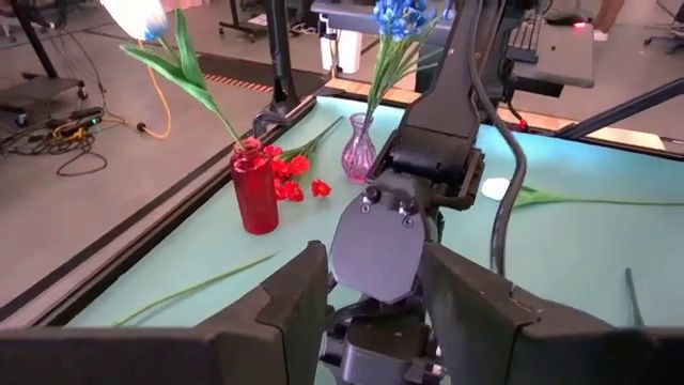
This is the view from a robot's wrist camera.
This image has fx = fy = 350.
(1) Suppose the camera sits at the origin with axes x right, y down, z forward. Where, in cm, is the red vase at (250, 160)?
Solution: [-11.9, -4.4, 43.5]
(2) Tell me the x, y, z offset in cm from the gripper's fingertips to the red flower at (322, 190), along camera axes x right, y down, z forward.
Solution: [-4.6, -2.7, 42.9]
